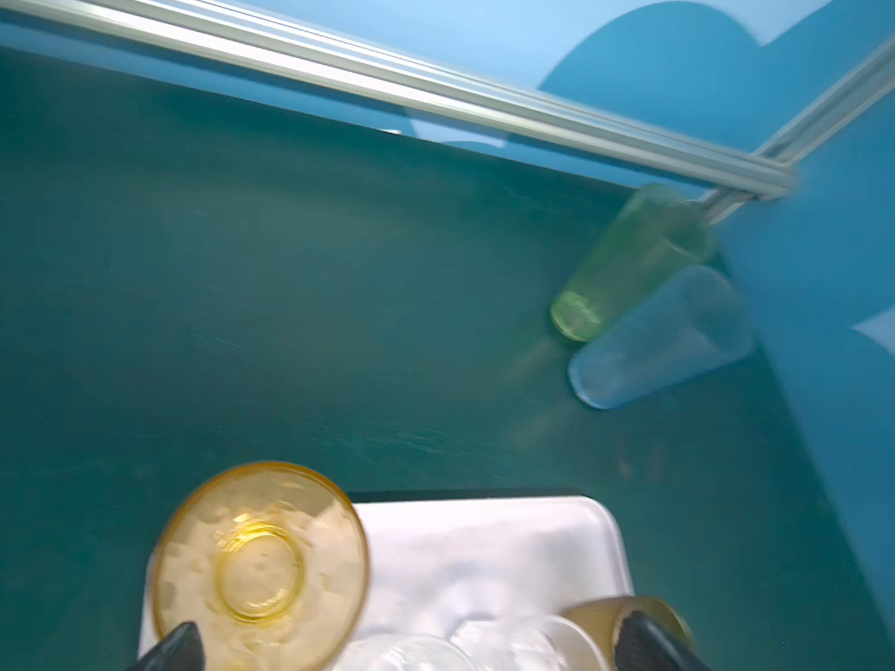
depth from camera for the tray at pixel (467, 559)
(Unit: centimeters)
33.1 centimetres

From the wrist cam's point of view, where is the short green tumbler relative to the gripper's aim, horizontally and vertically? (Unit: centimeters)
right 21.8 centimetres, up 4.5 centimetres

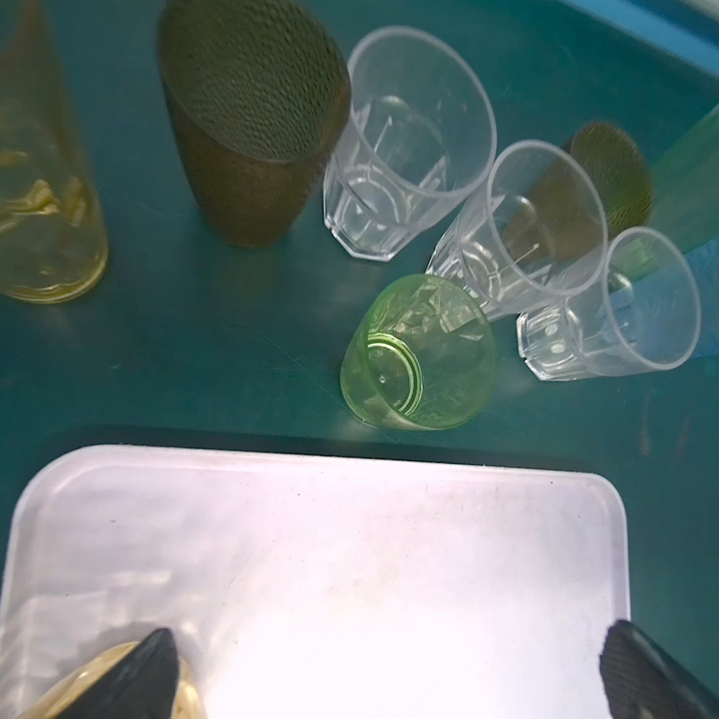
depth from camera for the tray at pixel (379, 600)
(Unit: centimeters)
25.6 centimetres

